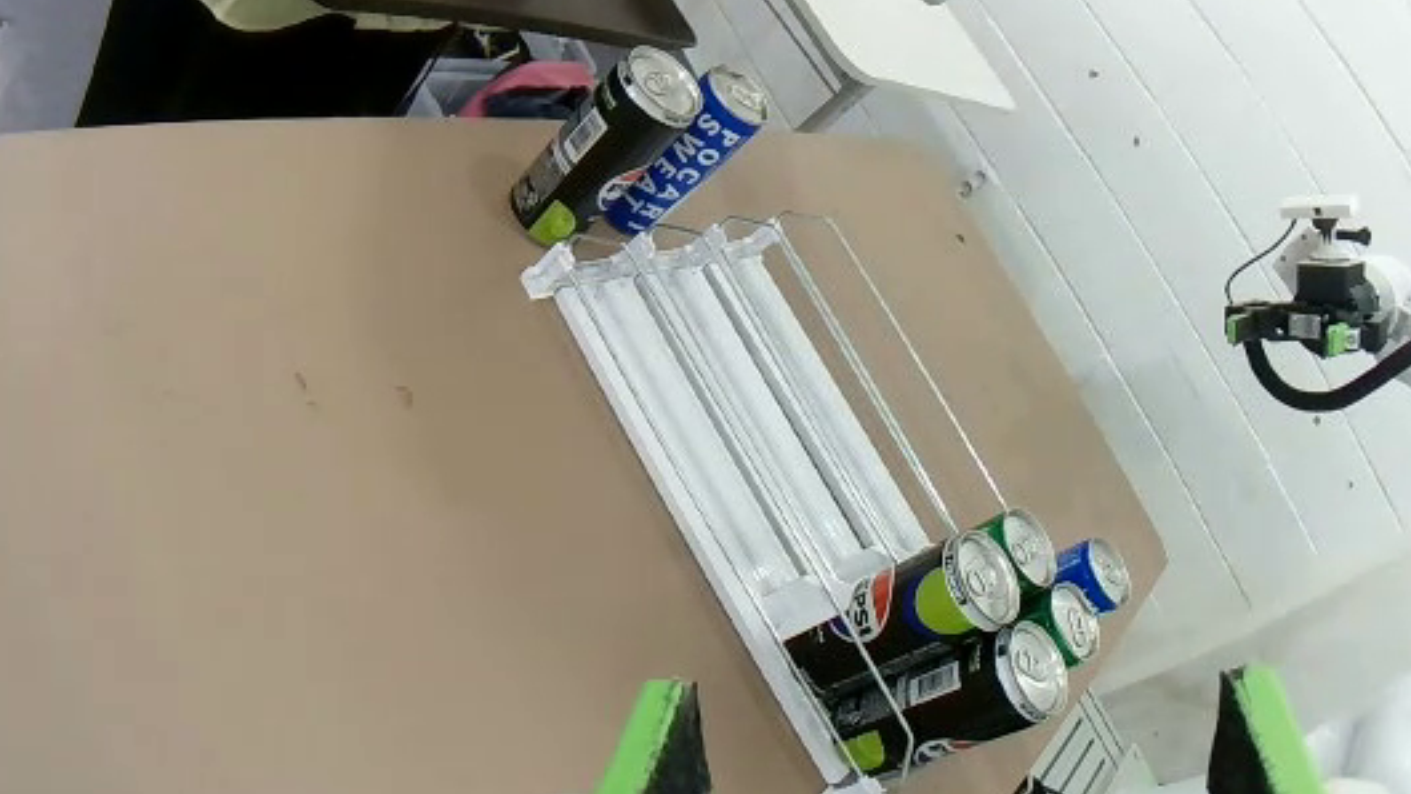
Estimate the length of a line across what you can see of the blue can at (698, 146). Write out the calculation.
Actual span ≈ 12.8 cm
Endpoints: (637, 233), (748, 77)
Span in pixels = √((748 - 637)² + (233 - 77)²) = 191 px
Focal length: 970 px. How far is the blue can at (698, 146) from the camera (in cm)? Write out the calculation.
Distance = focal length × actual span / span in pixels = 970 × 12.8 / 191 = 65.0 cm
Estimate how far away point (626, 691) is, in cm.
48.3
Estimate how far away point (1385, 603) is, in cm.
172.6
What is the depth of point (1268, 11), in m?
1.671
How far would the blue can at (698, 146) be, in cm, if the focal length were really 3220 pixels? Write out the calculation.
Distance = focal length × actual span / span in pixels = 3220 × 12.8 / 191 = 215.8 cm
